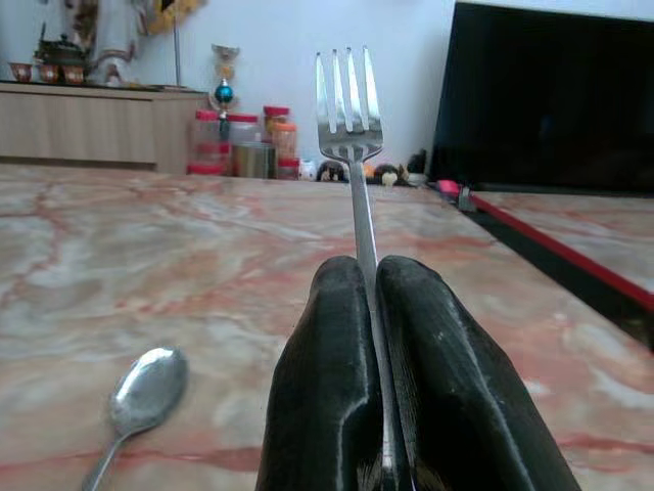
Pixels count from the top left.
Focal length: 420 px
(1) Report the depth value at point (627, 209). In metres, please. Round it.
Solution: 0.87
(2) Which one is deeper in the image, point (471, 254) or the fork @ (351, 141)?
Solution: point (471, 254)
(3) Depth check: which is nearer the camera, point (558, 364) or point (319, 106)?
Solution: point (319, 106)
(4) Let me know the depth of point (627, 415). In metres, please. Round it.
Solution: 0.27
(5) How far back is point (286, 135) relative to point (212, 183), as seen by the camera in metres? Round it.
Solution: 0.60
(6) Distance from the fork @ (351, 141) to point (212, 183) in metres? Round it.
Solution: 0.73
